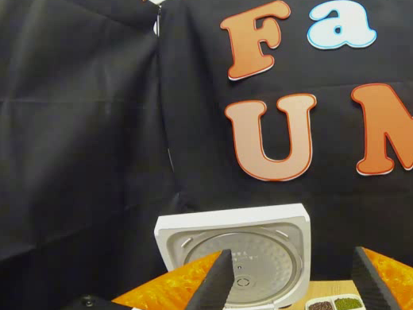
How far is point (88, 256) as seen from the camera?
0.669m

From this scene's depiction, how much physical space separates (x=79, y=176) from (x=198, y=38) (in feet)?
2.511

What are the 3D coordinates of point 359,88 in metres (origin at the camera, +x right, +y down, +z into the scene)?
(0.456, -0.236, 0.644)

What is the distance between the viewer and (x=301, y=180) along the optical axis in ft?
2.591

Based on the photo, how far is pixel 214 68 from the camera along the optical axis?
3.103ft

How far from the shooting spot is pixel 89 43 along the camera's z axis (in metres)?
0.756

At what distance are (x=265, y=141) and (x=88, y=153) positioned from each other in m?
0.595

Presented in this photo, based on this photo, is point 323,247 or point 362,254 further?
point 323,247

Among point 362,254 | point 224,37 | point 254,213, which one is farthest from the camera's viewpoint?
point 224,37

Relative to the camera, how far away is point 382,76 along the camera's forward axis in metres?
0.604

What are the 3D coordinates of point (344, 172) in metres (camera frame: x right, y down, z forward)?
(0.424, 0.064, 0.703)

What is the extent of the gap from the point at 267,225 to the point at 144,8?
1197 millimetres

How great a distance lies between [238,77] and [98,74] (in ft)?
1.705

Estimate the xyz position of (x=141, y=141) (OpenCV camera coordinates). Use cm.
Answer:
(-25.8, -5.4, 96.6)

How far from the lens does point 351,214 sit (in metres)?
0.695

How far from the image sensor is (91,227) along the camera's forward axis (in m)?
0.707

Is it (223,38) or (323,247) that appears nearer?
(323,247)

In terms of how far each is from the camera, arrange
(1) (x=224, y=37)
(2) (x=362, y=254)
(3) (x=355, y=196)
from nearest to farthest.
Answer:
(2) (x=362, y=254) → (3) (x=355, y=196) → (1) (x=224, y=37)

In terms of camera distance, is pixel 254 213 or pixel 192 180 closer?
pixel 254 213

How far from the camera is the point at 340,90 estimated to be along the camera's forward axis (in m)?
0.689

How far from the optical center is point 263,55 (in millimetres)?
838

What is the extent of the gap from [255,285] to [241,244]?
11.6 cm

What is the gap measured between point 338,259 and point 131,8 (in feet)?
4.688
